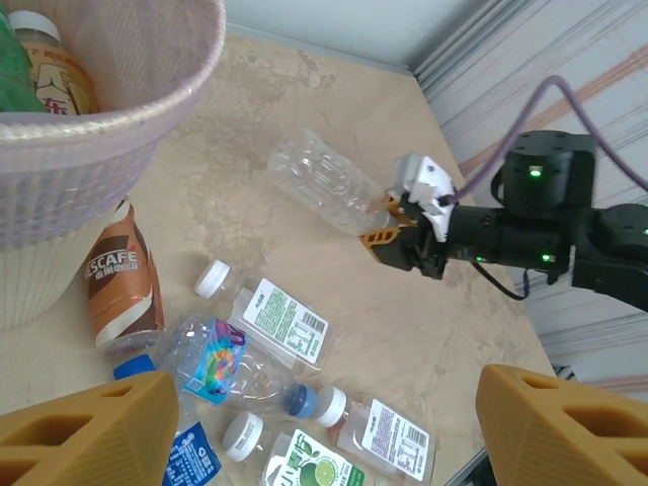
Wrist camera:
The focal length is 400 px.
In the real world, how wide is the blue label at pixel x=210, y=384 (centimetres)? Use a full sentence.
Answer:
The blue label at pixel x=210, y=384 measures 3.4 cm across.
Report the longest visible dimension of the blue label at pixel x=210, y=384. [centimetres] Use a full sentence.
Answer:
The estimate for the length of the blue label at pixel x=210, y=384 is 6.6 cm.
In terms of distance to the camera, which is greater: the blue cap at pixel x=138, y=365 or the brown label at pixel x=62, y=83? Use a full sentence.
Answer:
Of the blue cap at pixel x=138, y=365 and the brown label at pixel x=62, y=83, the one with the larger depth is the blue cap.
For this photo, is the green bottle at pixel x=16, y=86 or the blue label at pixel x=210, y=384 closer to the camera? Use a full sentence.
Answer:
Depth-wise, of the green bottle at pixel x=16, y=86 and the blue label at pixel x=210, y=384, the nearer is the green bottle.
